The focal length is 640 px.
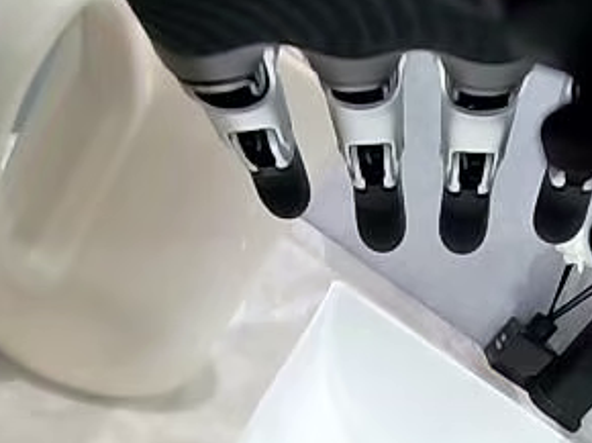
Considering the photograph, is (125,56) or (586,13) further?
(125,56)

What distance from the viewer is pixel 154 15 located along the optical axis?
0.280 ft

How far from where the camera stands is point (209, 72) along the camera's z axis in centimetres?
10.6

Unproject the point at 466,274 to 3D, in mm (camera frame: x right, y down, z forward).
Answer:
(159, 49, 578)

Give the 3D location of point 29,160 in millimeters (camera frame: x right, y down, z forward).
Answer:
(-91, -19, 257)

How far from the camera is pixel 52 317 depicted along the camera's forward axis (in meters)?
0.258

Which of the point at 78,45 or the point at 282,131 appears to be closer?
the point at 282,131

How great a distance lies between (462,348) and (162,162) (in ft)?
1.359

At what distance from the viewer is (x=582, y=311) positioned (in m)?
0.522

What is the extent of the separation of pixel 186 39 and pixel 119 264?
177 mm

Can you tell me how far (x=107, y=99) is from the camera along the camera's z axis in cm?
23.9

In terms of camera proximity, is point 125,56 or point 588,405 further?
point 588,405

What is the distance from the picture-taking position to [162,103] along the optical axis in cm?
23.5

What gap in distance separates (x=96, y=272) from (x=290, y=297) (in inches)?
7.84

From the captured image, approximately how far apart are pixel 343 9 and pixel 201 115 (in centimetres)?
16.9

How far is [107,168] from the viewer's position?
0.244 m

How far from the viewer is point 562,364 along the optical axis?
52.4cm
